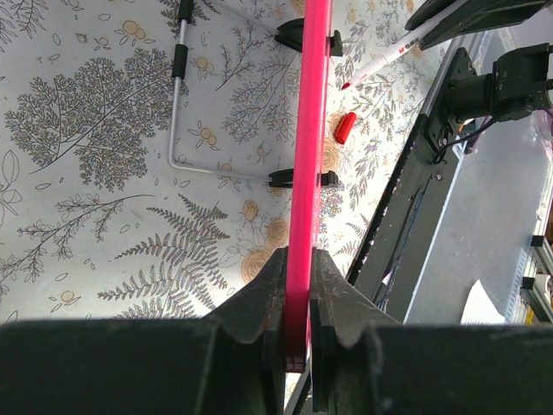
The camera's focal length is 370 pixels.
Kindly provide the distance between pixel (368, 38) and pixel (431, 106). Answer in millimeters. My estimate is 156 millimeters.
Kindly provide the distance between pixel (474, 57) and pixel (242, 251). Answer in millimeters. My estimate is 575 millimeters.
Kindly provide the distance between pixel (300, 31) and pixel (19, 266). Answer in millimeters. My estimate is 310 millimeters.
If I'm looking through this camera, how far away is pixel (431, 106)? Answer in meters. Pixel (431, 106) sits about 0.544 meters away.
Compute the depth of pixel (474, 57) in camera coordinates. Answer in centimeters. Somewhere near 63.9 centimeters.
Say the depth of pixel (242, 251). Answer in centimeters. 35.2 centimeters or so.
